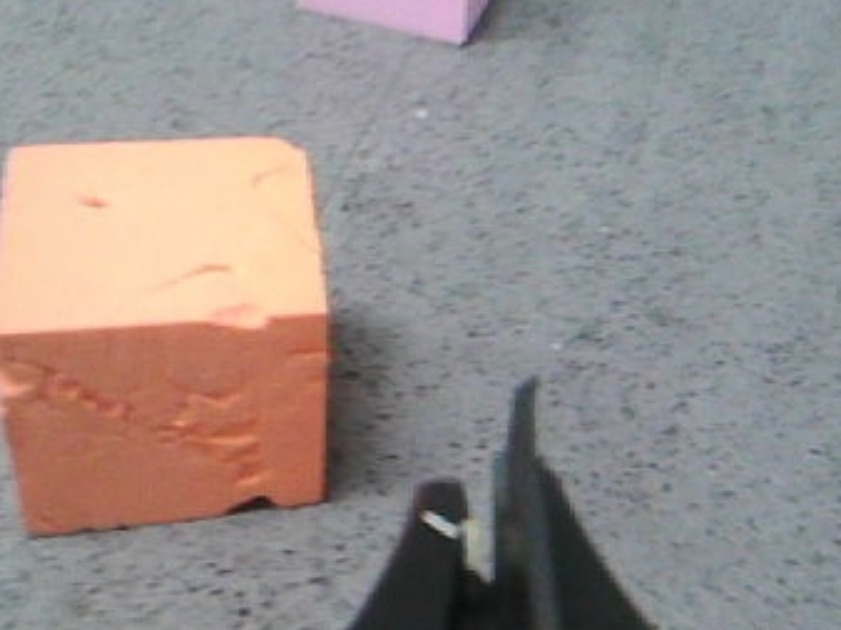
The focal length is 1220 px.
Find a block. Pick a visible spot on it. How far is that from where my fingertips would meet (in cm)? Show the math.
Where the fingertips would meet: at (498, 571), depth ≈ 11.7 cm
Block: at (157, 349), depth ≈ 23.3 cm
Forward = object depth - fingertip depth = 23.3 - 11.7 = 11.6 cm
Right of the fingertips ≈ -6.2 cm
Down from the fingertips ≈ -1.0 cm
Straight-line distance = √(forward² + right² + down²) = √(11.6² + (-6.2)² + (-1.0)²) = 13.2 cm
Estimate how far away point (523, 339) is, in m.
0.32
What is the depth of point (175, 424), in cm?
24.7
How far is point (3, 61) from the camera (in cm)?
39.8
